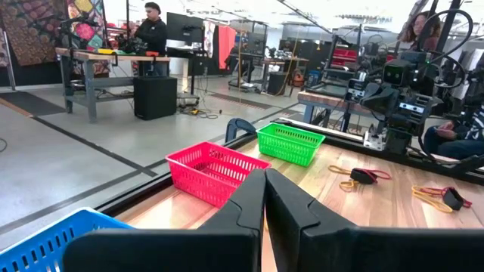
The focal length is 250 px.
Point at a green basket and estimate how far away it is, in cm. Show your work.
Pixel: (290, 143)
Edges: (258, 135), (316, 151)
Size in pixels = √((316 - 258)² + (151 - 135)²) = 60 px
True size ≈ 14.0 cm
Distance from the camera = focal length × true size / size in pixels = 250 × 14.0 / 60 = 58.3 cm
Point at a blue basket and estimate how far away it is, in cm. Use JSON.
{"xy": [34, 255], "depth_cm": 22.5}
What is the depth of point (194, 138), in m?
3.028
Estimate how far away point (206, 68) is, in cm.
502.0
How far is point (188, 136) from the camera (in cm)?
306.0
